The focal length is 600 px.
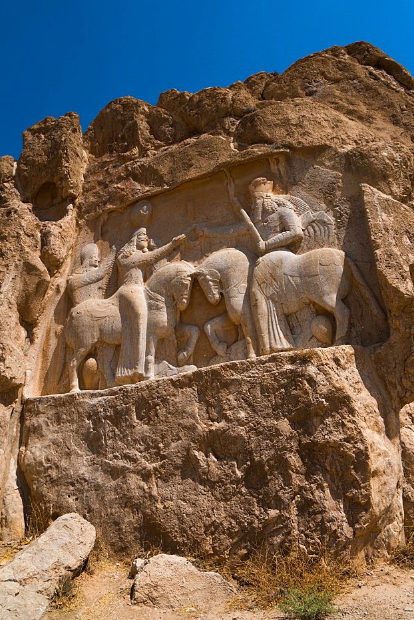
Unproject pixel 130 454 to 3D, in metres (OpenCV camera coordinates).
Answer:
(-0.74, 1.38, 5.79)

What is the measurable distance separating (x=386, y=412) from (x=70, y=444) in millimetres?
3115

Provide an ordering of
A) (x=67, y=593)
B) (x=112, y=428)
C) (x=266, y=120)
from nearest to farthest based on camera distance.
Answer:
(x=67, y=593), (x=112, y=428), (x=266, y=120)

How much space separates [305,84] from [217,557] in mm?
5529

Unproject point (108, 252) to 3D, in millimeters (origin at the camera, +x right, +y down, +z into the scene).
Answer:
(-1228, -721, 7523)

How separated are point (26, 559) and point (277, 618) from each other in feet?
6.84

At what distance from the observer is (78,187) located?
314 inches

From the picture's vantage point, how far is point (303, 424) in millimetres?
5161

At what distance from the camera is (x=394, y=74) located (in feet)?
24.5

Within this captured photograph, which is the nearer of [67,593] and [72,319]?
[67,593]

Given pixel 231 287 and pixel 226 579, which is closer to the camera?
pixel 226 579

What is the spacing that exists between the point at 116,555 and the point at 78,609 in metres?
0.83

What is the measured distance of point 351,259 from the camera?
6.08 m

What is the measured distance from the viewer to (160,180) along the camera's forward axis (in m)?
7.47

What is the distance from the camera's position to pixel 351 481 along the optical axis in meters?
4.95

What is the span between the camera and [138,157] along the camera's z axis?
7.89 metres

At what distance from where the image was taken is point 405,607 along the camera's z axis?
424cm

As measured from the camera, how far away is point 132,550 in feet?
18.1

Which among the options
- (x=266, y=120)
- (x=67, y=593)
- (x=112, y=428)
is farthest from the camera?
(x=266, y=120)

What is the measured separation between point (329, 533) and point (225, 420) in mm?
1288

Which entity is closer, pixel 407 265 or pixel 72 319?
pixel 407 265

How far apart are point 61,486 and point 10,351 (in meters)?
1.68

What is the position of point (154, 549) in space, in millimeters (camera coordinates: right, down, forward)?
(-474, 2143, 5419)
